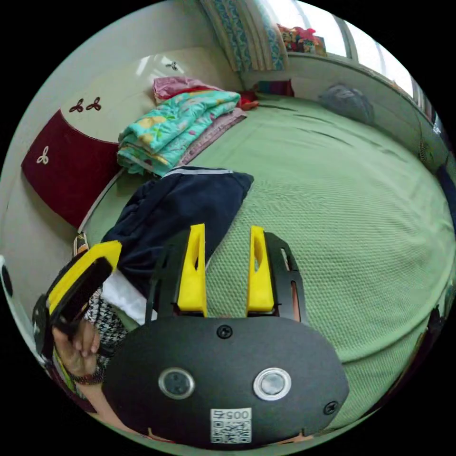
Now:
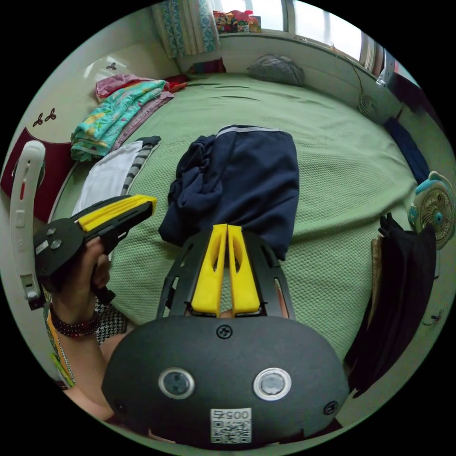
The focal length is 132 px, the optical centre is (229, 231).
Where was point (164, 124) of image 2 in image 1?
[246, 153]
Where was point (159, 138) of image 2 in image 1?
[253, 179]
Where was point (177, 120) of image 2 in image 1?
[267, 153]
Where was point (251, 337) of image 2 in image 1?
on the gripper
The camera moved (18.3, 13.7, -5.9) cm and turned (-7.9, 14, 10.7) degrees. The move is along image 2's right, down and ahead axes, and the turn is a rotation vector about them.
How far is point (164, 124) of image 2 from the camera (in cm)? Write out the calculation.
Same point in image 1: (246, 153)
Lens distortion: too large to triangulate
Depth by eye ≈ 38.9 cm
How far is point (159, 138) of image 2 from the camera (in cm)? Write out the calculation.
Same point in image 1: (253, 179)
Lens distortion: too large to triangulate
Depth by eye ≈ 32.5 cm
